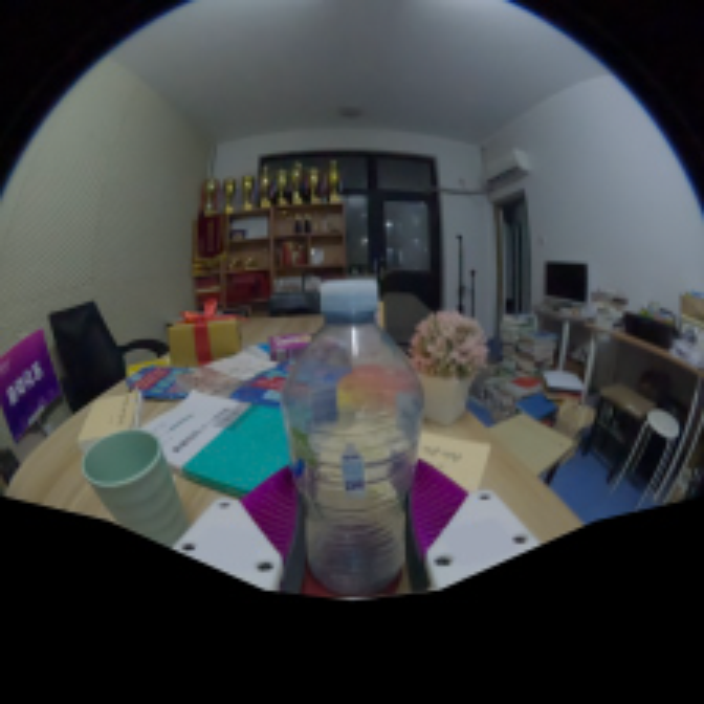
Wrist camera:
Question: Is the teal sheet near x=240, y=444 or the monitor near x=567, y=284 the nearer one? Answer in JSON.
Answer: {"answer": "teal sheet"}

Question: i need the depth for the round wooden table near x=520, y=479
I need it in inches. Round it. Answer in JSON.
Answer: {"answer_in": 10}

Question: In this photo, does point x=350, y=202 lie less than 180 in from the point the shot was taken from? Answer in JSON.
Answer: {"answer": true}

